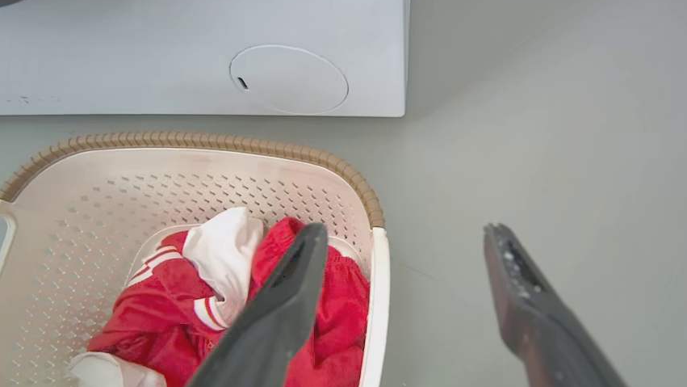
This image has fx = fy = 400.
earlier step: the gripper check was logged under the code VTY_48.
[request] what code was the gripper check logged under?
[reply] it was logged under VTY_48.
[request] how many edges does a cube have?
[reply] twelve edges
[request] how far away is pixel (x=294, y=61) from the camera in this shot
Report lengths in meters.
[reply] 0.380 m
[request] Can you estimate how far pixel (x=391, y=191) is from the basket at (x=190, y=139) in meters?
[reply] 0.213 m
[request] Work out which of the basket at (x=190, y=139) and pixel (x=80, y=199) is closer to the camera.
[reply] the basket at (x=190, y=139)
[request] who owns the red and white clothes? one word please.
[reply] unknown
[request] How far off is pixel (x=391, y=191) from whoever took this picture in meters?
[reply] 0.440 m
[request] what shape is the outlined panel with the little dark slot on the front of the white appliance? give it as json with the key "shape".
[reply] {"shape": "oval"}
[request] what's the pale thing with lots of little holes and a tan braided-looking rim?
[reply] it's a laundry basket.
